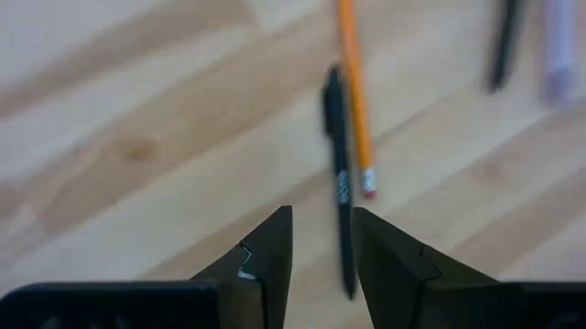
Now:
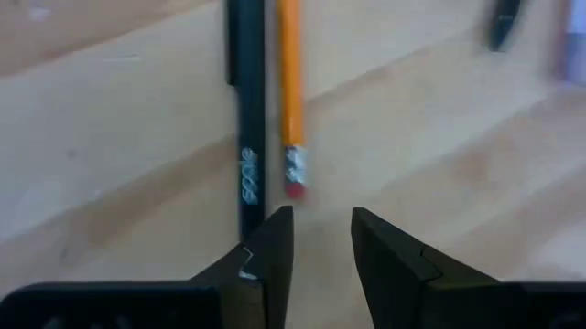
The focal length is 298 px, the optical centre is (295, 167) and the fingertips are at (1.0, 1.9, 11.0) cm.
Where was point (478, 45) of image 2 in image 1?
[482, 90]
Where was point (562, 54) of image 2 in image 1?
[545, 89]
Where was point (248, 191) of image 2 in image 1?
[343, 196]
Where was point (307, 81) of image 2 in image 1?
[373, 126]
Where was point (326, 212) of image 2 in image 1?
[390, 207]
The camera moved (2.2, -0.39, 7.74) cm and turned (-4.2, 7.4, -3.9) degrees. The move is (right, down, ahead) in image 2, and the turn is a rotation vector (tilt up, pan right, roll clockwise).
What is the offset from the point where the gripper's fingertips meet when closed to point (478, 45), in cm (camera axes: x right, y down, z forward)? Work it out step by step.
Same point in image 1: (482, 90)
Lens distortion: small
With the camera's turn undone = (482, 90) rotated by (4.2, -7.4, 3.9) degrees = (440, 84)
Parallax in y = 84 - 45 = 39 px
Pixels from centre = 84 - 167 = -83 px
Depth = (focal length * move down - pixels from centre * move ahead) / parallax = (298 * (-0.39) - (-83) * 7.74) / 39 = (-116.22 - (-642.42)) / 39 = 526.2 / 39 = 13.5 cm
Right of the camera ~ 8.4 cm
Down from the camera ~ -5.7 cm
Offset = (right, down, depth) - fingertips = (8.4, -5.7, 13.5) - (1.0, 1.9, 11.0) = (7.4, -7.6, 2.5) cm
Would closing now pinch that exact spot? no
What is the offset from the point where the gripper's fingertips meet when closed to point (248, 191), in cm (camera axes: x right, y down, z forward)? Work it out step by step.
Same point in image 1: (343, 196)
Lens distortion: small
With the camera's turn undone = (343, 196) rotated by (4.2, -7.4, 3.9) degrees = (303, 176)
Parallax in x = 303 - 248 = 55 px
Pixels from centre = 303 - 295 = 8 px
Depth = (focal length * move right - pixels from centre * move ahead) / parallax = (298 * 2.2 - 8 * 7.74) / 55 = (655.6 - 61.92) / 55 = 593.68 / 55 = 10.8 cm
Right of the camera = (x - centre x) * depth / focal length = (248 - 295) * 10.8 / 298 = -1.7 cm
Down from the camera = (y - centre y) * depth / focal length = (191 - 167) * 10.8 / 298 = 0.9 cm
Offset = (right, down, depth) - fingertips = (-1.7, 0.9, 10.8) - (1.0, 1.9, 11.0) = (-2.7, -1.0, -0.2) cm
Would closing now pinch that exact spot? maybe
